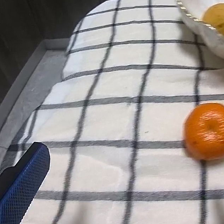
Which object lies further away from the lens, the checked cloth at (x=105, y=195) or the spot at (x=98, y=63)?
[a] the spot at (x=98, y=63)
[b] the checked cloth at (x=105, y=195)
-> a
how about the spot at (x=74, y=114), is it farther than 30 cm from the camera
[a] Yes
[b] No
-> b
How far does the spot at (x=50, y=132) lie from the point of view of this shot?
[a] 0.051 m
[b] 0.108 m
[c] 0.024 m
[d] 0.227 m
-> d
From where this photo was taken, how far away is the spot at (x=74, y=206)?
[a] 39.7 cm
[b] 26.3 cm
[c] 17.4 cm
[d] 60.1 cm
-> c
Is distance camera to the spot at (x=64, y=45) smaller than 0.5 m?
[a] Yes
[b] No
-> b
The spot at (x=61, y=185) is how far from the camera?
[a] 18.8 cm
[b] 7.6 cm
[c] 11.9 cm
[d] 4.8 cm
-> a
